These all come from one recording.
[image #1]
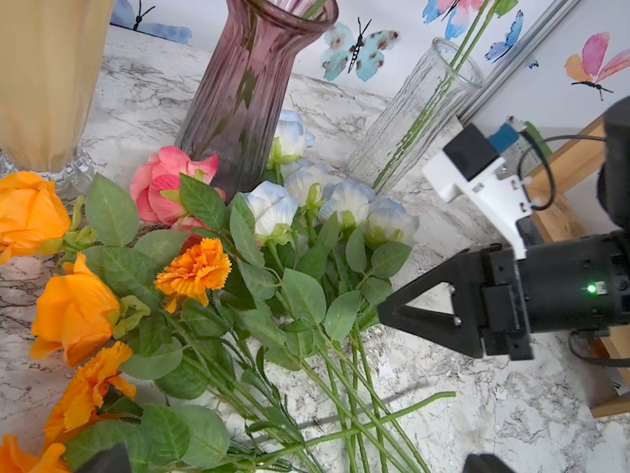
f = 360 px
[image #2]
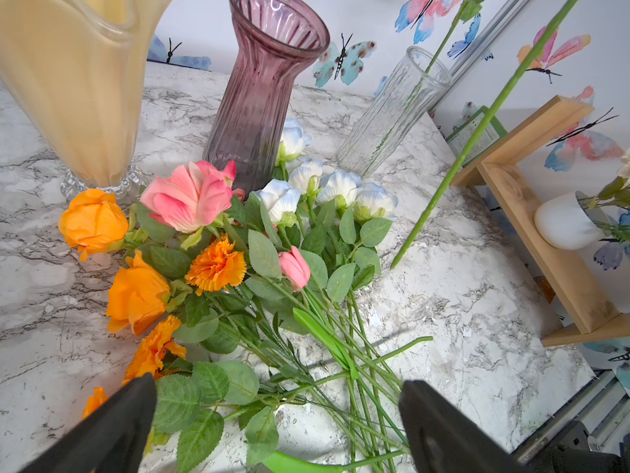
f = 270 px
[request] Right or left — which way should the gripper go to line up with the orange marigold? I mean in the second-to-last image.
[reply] Left
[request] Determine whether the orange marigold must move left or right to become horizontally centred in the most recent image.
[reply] Right
